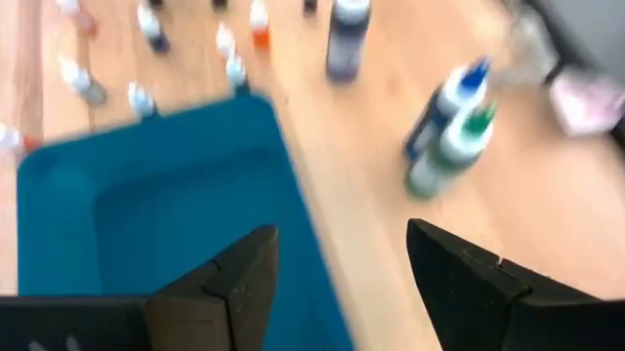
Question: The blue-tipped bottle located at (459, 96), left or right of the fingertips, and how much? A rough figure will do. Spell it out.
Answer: Right by nine centimetres

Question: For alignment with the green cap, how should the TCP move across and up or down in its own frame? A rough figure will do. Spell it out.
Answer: Right by ten centimetres; up by two centimetres

